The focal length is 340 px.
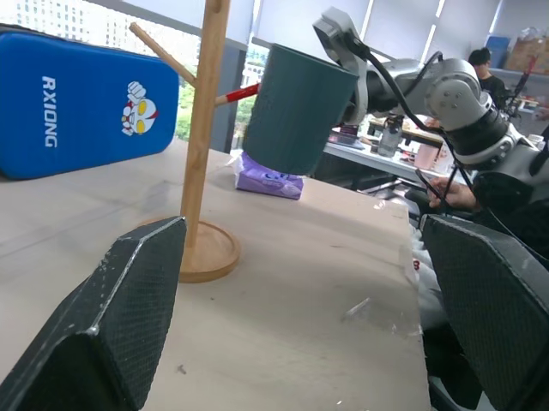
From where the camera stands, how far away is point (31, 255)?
0.993 feet

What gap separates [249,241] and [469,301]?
0.353 m

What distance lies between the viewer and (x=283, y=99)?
0.287 metres

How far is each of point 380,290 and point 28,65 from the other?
47.6cm

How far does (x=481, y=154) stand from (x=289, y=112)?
25.5 cm

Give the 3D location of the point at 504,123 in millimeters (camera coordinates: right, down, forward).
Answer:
(262, -96, 380)

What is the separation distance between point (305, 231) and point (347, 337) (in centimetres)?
20.3

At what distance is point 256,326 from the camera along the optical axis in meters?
0.284

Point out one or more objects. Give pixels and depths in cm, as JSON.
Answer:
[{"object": "purple bag", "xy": [268, 180], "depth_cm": 57.1}]

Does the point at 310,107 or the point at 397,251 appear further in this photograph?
the point at 397,251

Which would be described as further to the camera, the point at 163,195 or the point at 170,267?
the point at 163,195

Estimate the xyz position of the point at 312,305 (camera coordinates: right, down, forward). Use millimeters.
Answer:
(37, 95, 329)

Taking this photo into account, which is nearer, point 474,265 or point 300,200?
point 474,265

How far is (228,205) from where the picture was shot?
51.0 centimetres

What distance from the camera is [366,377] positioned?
25.9 cm

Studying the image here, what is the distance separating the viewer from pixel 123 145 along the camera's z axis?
56.0 cm

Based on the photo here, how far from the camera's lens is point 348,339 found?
29.4 centimetres

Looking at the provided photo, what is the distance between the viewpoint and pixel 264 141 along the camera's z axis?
1.001ft
